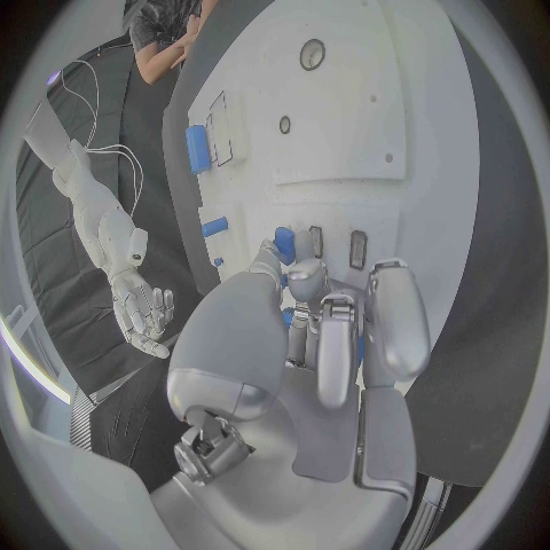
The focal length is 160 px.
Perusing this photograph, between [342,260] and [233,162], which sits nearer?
[342,260]

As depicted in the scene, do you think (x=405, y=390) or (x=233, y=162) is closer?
(x=405, y=390)

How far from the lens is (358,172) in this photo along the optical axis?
8.5cm

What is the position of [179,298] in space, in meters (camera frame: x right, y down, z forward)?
(-0.749, 0.143, 1.055)

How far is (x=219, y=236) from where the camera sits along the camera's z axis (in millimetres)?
247

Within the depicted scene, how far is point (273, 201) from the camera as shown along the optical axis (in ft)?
0.51

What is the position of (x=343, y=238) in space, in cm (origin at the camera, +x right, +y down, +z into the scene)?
(5.0, -2.2, 10.9)

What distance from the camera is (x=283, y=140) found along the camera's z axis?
11.5cm

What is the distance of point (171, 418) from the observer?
643 millimetres

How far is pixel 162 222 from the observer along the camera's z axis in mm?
771

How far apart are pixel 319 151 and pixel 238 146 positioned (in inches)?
3.95

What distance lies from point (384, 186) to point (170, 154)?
1.896 ft

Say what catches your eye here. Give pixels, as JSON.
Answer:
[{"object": "small blue peg", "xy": [283, 243]}]

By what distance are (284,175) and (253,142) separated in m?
0.06

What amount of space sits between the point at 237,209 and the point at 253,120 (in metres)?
0.09

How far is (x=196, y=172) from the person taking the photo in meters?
0.22

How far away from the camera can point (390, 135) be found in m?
0.06

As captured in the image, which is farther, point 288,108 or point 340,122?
point 288,108
